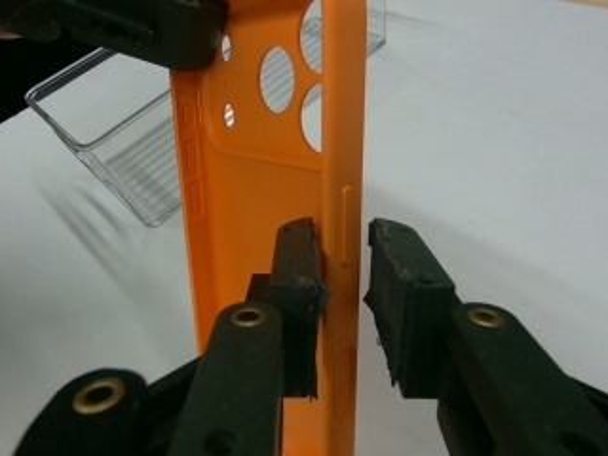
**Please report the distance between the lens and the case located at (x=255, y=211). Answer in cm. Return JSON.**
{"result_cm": 12}

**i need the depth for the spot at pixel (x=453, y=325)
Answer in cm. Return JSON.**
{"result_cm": 7}

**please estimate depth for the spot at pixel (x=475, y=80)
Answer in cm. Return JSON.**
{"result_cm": 30}

